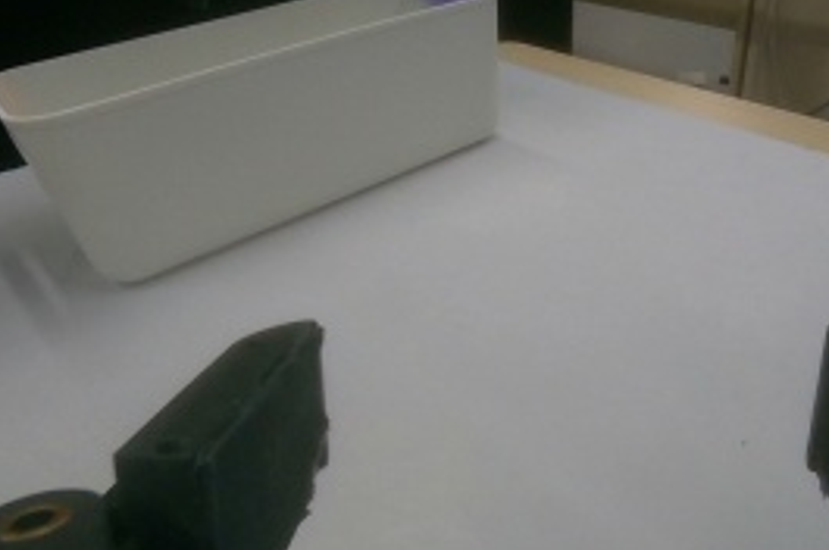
Actual length of the bin near (267, 114), please. Answer in a sentence. The longest measurement of the bin near (267, 114) is around 25.7 cm.
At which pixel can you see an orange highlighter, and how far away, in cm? I don't see any orange highlighter in this image.
